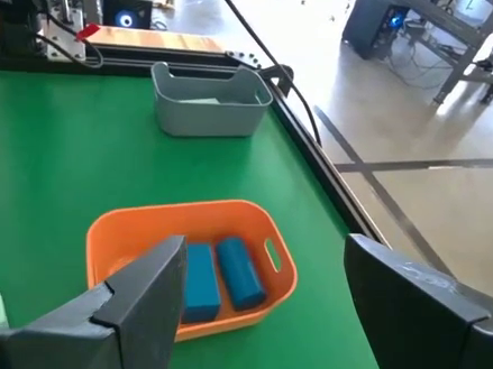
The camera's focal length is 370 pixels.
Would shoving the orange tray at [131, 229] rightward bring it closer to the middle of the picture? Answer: Yes
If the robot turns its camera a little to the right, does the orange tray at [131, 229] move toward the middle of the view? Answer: No
